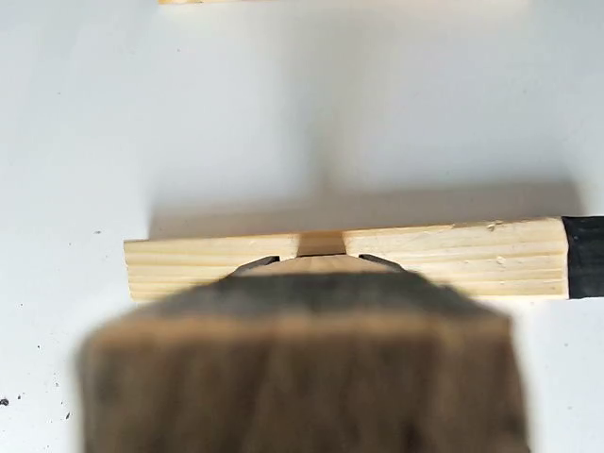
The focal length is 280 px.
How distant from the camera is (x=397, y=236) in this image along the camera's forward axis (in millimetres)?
124

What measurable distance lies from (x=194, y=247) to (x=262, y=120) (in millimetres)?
93

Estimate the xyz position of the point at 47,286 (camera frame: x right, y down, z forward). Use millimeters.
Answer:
(-176, 28, 192)

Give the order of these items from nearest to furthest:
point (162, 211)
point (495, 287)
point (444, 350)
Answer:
1. point (444, 350)
2. point (495, 287)
3. point (162, 211)

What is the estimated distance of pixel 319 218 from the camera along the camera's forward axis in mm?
163

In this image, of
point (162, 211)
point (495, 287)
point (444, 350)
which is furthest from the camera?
point (162, 211)

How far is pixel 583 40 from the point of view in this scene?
0.502ft

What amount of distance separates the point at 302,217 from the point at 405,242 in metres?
0.063

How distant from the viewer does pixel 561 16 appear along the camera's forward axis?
157mm

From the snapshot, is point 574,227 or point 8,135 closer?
point 574,227

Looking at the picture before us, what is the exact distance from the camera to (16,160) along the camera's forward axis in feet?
0.699

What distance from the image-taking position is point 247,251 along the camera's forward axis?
0.136 metres

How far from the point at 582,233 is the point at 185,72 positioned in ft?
0.808

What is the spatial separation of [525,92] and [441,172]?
63 mm

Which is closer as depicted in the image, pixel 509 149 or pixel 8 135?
pixel 509 149

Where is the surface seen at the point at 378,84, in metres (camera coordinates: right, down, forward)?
(0.041, -0.095, 0.170)

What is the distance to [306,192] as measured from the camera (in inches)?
6.59

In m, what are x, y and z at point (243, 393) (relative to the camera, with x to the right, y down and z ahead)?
(-0.020, 0.046, 0.089)

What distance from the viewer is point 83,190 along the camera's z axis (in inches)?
7.78

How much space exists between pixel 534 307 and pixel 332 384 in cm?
11.4

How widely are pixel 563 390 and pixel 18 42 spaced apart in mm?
446

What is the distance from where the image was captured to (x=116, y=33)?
0.214 m
